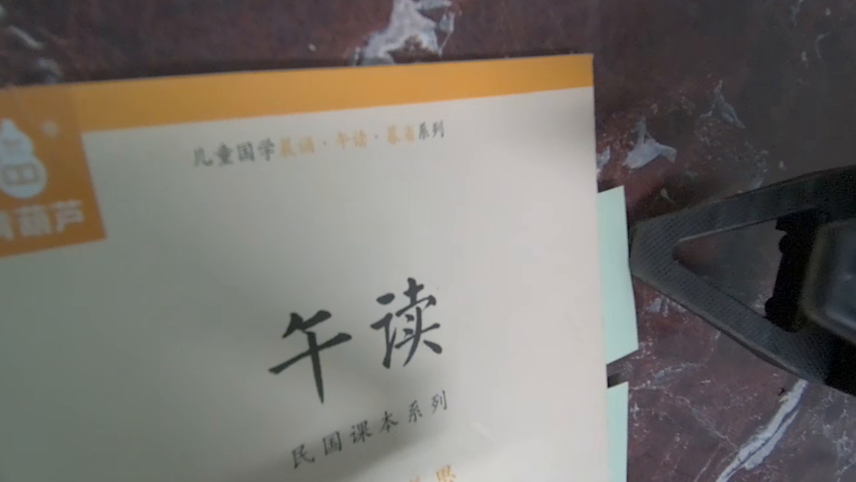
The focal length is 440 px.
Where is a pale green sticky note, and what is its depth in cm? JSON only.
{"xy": [614, 238], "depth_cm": 14.0}
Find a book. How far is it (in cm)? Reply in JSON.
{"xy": [247, 291], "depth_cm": 9.3}
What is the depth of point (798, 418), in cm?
21.4
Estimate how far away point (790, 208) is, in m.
0.137
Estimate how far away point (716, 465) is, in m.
0.188
